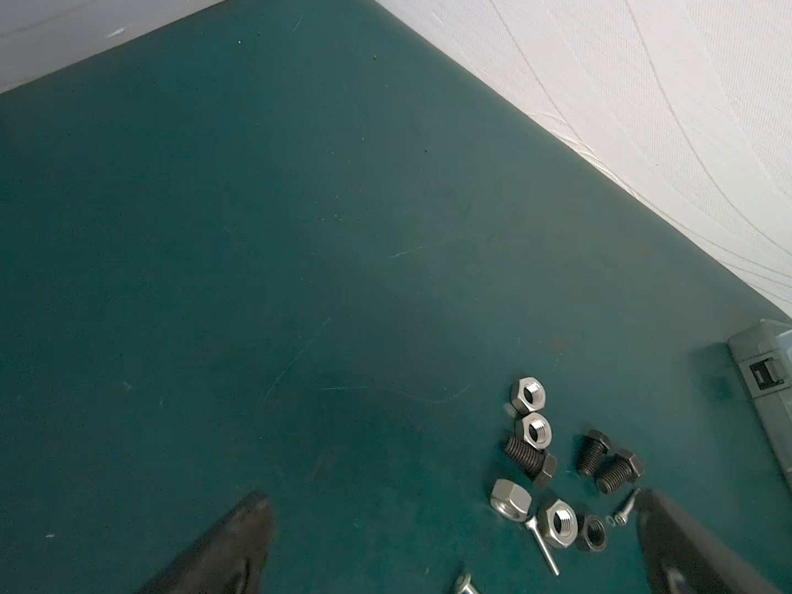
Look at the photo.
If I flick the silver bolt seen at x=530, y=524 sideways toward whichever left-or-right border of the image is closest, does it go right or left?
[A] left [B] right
[B] right
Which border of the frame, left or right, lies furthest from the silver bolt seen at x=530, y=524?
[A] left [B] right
[A] left
